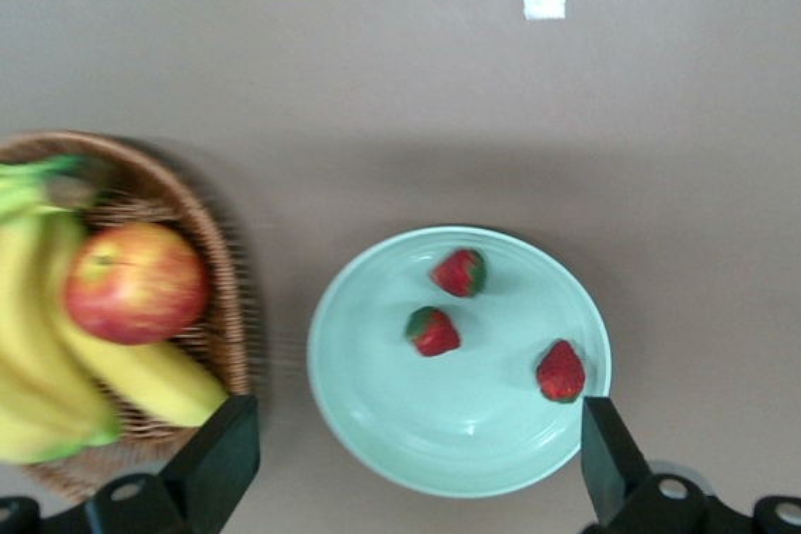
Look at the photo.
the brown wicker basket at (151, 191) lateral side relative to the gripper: Left
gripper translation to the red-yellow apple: Left 17.2 centimetres / up 0.3 centimetres / forward 14.5 centimetres
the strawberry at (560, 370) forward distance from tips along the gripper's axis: 18.3 centimetres
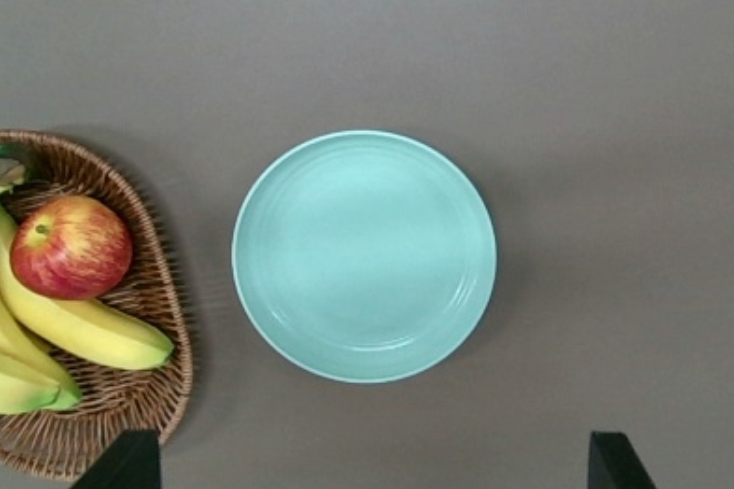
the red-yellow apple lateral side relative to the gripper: Left
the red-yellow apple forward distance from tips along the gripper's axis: 32.2 centimetres
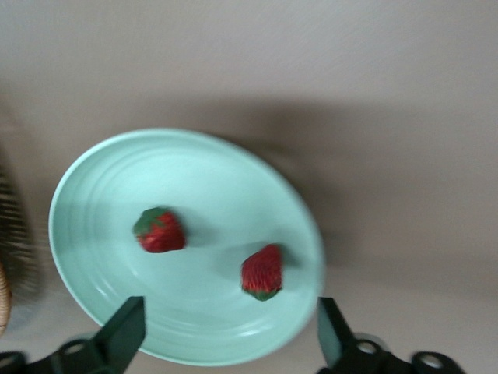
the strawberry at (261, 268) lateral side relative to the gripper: Right
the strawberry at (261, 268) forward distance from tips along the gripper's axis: 3.8 centimetres
